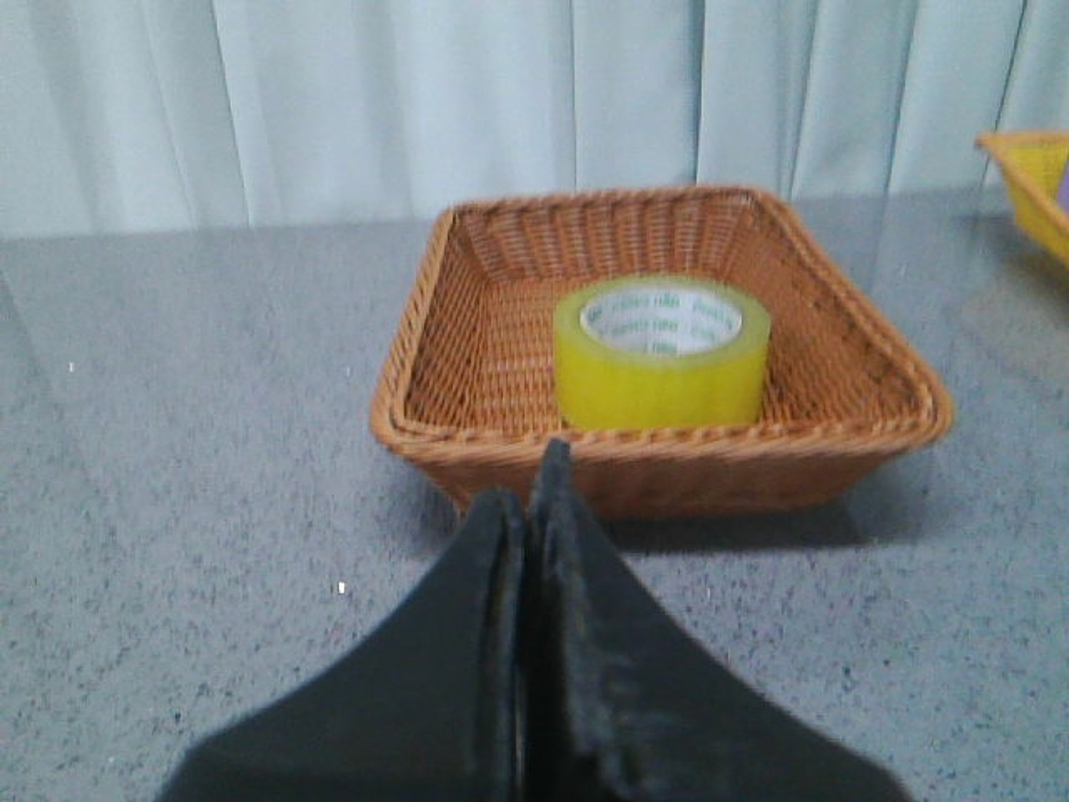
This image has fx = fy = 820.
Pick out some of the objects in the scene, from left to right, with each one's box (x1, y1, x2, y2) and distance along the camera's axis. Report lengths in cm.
brown wicker basket: [371, 187, 954, 518]; 45.2 cm
yellow tape roll: [555, 276, 770, 429]; 45.0 cm
yellow plastic bin: [977, 132, 1069, 267]; 64.9 cm

